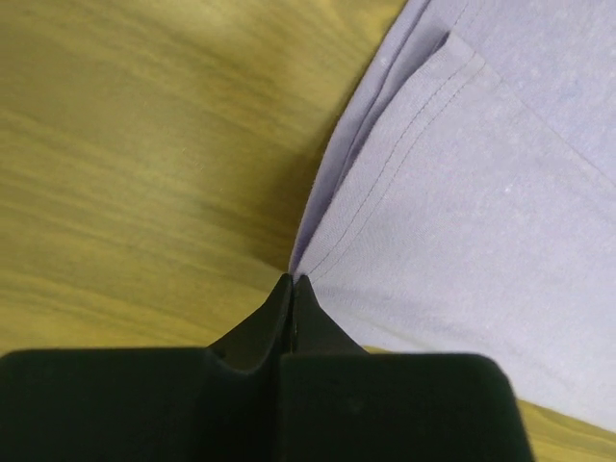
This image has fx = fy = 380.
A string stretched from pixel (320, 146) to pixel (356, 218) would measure 0.035 m.
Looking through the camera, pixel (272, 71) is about 0.145 m away.
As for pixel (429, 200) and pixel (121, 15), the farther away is pixel (429, 200).
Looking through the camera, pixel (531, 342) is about 0.220 m away.
